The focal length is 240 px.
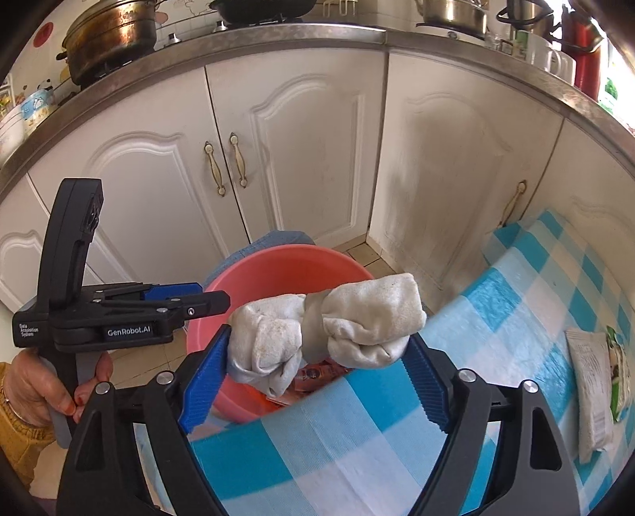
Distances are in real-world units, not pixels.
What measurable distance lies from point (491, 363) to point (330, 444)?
12.3cm

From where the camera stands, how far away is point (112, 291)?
14.6 cm

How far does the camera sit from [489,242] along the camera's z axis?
41.6cm

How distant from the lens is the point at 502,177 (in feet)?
1.128

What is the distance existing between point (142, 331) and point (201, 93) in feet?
1.355

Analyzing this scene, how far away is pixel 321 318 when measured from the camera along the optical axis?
104 millimetres

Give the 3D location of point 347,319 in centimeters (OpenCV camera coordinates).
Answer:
(1.2, 2.3, 10.0)

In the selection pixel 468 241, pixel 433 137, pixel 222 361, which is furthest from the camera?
pixel 468 241

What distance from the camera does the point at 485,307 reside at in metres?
0.162

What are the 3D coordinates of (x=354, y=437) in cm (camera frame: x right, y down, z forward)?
(2.0, 9.8, 11.2)

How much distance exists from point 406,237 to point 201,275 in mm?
600

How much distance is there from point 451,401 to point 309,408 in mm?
89

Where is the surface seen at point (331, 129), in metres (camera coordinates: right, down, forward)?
(0.029, -0.313, 0.513)

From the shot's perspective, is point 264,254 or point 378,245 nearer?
point 264,254

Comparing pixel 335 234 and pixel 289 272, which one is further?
pixel 335 234

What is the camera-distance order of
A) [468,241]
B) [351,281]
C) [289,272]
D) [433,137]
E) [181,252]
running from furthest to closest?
[181,252] → [468,241] → [433,137] → [289,272] → [351,281]

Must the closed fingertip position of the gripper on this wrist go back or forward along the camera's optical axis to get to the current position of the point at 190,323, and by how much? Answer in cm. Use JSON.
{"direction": "forward", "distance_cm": 10.8}

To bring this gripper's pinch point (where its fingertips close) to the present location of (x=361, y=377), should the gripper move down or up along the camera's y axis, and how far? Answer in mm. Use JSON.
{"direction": "down", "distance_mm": 33}

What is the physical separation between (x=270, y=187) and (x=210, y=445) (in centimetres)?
52.9

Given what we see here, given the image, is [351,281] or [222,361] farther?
[351,281]

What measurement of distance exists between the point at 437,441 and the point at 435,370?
0.273 feet

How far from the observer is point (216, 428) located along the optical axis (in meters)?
0.161

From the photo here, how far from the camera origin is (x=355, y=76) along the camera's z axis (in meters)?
0.429

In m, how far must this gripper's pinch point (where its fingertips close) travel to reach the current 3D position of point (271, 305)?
0.034

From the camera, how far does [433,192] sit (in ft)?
1.727

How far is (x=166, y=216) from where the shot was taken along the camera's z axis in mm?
446

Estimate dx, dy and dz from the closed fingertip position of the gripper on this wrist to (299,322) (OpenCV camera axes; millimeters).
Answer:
(-10, -11, -24)
